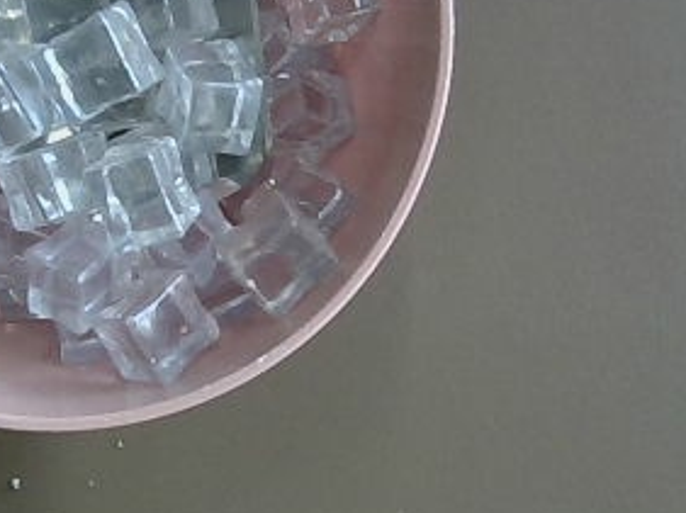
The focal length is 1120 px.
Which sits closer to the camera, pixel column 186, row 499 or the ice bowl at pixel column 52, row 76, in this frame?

the ice bowl at pixel column 52, row 76

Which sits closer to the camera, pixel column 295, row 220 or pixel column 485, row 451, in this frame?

pixel column 295, row 220

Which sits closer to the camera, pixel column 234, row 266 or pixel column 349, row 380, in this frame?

pixel column 234, row 266

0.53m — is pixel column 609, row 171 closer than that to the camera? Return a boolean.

true

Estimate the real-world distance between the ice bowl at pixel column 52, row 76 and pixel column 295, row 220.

0.074m

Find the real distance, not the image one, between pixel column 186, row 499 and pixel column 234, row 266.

0.109m

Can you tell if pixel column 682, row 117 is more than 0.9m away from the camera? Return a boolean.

false

